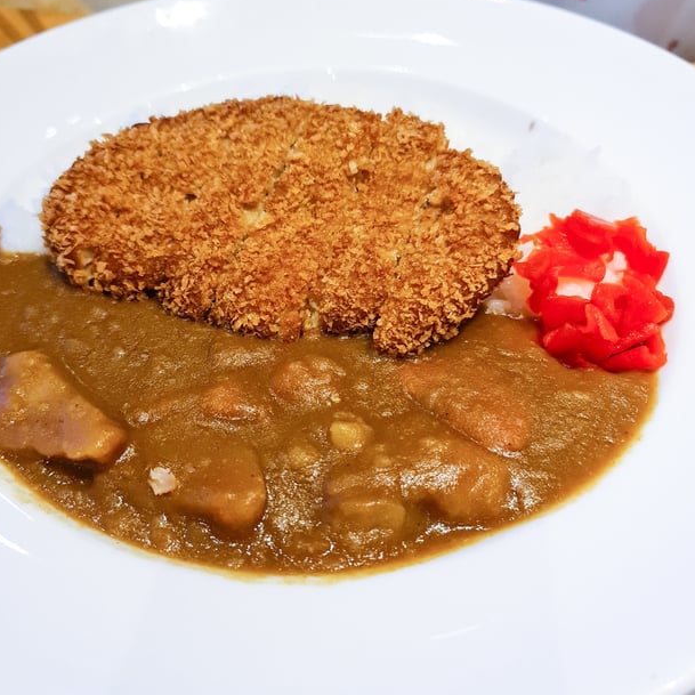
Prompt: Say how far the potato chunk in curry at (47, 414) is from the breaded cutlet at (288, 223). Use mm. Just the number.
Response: 96

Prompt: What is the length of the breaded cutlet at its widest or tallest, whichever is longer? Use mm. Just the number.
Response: 148

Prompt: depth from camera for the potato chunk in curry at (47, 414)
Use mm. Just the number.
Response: 323

